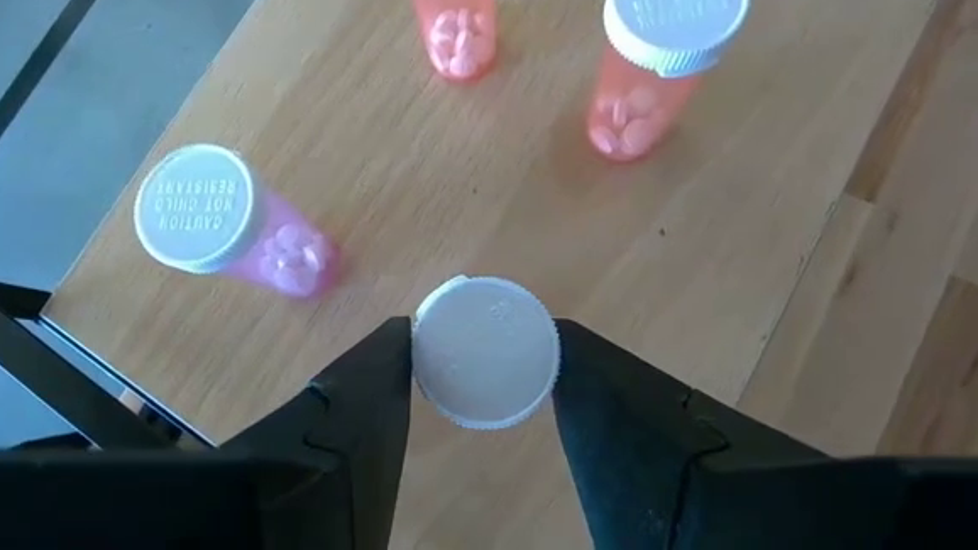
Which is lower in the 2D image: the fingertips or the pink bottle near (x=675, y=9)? the fingertips
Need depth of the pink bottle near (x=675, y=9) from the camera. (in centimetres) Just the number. 10.6
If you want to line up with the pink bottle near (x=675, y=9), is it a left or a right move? right
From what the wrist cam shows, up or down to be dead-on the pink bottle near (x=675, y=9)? up
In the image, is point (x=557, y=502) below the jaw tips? yes
